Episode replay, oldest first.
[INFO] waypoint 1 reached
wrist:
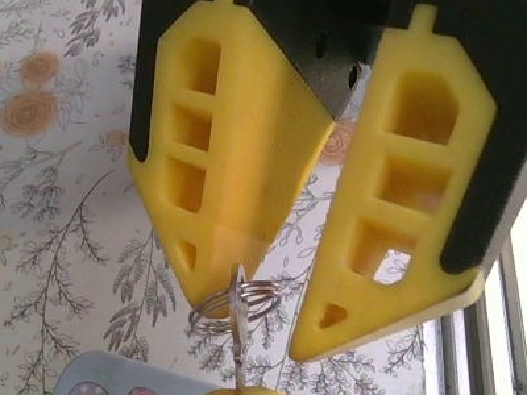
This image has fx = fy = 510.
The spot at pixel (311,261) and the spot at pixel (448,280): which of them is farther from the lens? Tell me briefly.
The spot at pixel (311,261) is more distant.
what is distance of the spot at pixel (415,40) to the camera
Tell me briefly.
The spot at pixel (415,40) sits about 82 mm away.
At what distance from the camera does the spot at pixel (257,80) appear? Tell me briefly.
Its depth is about 102 mm.
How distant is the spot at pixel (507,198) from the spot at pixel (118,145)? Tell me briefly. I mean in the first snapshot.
Straight line: 282 mm.
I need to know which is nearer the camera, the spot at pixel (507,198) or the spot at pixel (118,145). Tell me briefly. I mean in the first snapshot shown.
That would be the spot at pixel (507,198).
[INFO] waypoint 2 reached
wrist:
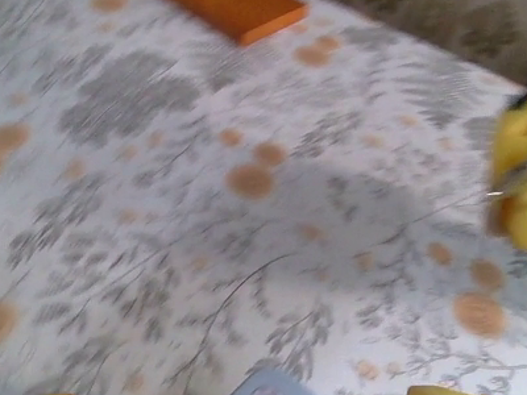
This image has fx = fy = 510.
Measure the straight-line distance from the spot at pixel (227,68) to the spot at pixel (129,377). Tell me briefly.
343 mm or so.
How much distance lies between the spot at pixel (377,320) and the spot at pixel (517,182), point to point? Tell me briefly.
I'd say 241 mm.
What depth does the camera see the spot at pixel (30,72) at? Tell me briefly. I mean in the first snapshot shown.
Roughly 356 mm.
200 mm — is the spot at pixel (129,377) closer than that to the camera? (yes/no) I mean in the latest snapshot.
No
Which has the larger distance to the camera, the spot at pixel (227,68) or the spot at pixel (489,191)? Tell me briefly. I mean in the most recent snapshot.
The spot at pixel (227,68) is further.
